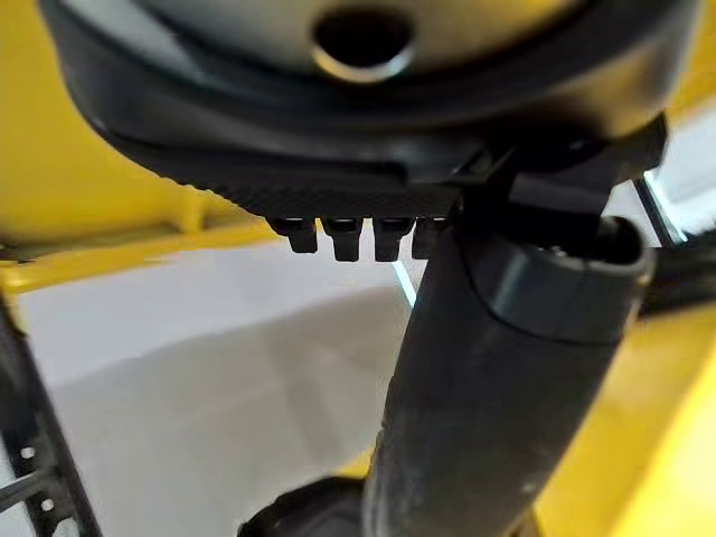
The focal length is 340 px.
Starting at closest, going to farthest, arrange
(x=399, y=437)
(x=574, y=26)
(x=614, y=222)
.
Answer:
(x=574, y=26), (x=614, y=222), (x=399, y=437)

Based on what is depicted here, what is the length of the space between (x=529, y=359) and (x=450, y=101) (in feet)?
0.149

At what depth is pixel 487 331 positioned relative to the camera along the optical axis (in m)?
0.062

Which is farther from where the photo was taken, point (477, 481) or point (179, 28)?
point (477, 481)

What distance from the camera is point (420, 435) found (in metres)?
0.079

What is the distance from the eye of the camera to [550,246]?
0.055 metres

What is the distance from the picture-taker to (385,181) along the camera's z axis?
0.199 feet

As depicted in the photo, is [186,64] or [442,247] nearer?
[186,64]

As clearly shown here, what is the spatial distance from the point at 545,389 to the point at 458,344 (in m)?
0.018

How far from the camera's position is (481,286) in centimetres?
6.0

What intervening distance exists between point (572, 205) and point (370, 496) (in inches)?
3.69

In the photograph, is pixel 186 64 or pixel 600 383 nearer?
pixel 186 64

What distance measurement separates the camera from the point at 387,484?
0.091m

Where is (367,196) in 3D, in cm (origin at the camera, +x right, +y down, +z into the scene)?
(-0.2, -1.9, 7.3)

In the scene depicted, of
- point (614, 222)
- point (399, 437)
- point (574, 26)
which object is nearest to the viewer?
point (574, 26)

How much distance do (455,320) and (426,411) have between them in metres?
0.024

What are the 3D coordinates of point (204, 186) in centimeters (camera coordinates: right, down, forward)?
(-3.2, -1.9, 6.4)

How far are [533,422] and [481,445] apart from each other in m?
0.012

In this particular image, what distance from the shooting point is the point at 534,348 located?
6.1 centimetres

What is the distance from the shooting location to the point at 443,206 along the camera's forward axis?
0.071m

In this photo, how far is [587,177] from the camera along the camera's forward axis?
0.053m

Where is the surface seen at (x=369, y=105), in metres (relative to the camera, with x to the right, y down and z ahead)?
(-0.001, -0.025, 0.048)
